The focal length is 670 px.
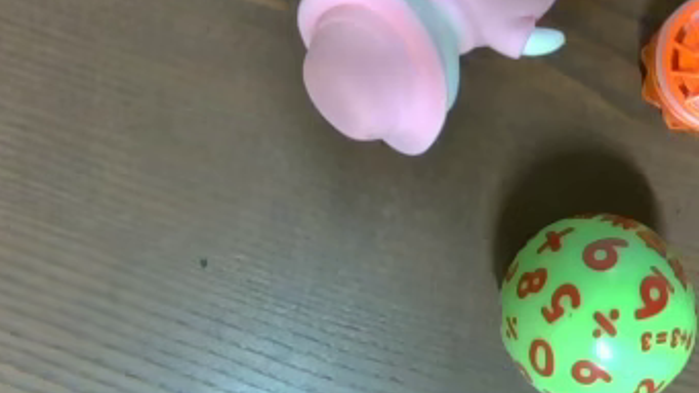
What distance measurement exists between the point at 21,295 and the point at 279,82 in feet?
0.425

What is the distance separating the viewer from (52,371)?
266 mm

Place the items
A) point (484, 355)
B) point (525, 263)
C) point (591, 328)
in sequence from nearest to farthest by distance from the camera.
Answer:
point (591, 328) → point (525, 263) → point (484, 355)

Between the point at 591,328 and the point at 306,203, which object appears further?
the point at 306,203

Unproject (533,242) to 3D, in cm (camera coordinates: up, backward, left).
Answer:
(-1.6, -22.3, -6.3)

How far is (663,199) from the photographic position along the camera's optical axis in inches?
10.14

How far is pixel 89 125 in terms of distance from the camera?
0.268m

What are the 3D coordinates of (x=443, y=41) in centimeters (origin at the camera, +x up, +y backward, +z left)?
(5.1, -21.8, -3.1)

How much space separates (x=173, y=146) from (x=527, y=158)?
5.48 inches

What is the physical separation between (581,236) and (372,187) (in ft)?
0.284

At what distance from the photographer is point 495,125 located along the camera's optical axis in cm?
26.1

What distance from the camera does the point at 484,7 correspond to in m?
0.227

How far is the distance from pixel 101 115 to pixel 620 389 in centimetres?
21.3

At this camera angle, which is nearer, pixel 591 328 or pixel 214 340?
pixel 591 328

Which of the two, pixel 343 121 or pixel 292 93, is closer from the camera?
pixel 343 121

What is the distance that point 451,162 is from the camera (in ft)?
0.859

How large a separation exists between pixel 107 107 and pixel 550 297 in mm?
182

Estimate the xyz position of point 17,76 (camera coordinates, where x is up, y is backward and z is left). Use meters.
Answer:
(0.046, -0.270, 0.128)

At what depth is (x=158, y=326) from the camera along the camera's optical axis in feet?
0.868

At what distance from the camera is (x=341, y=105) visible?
0.725ft

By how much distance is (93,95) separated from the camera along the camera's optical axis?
268mm

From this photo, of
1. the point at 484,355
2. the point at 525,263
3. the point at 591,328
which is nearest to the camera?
the point at 591,328
